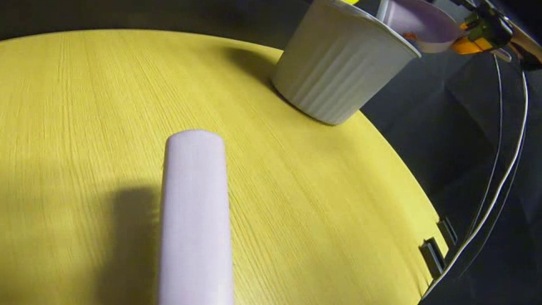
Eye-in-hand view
(1) distance the broom near (197, 238) and the spot at (115, 154)
A. 87 mm B. 156 mm
Solution: B.
(2) So how far away from us is the broom near (197, 238) in this picture?
A. 203 mm B. 29 mm C. 106 mm D. 56 mm
Solution: C.
(3) Estimate the camera's range to the spot at (278, 171).
A. 307 mm B. 635 mm
Solution: A.
(4) What's the 3D distance the spot at (169, 34) to the spot at (377, 179)?
A. 239 mm B. 481 mm
Solution: B.
(5) How far is the spot at (13, 61) to the spot at (32, 296)?
A. 1224 mm B. 363 mm C. 816 mm D. 544 mm
Solution: B.
(6) Tell me how far into the scene the spot at (393, 242) sits, measured from the camera.
A. 351 mm B. 119 mm C. 244 mm D. 170 mm
Solution: A.
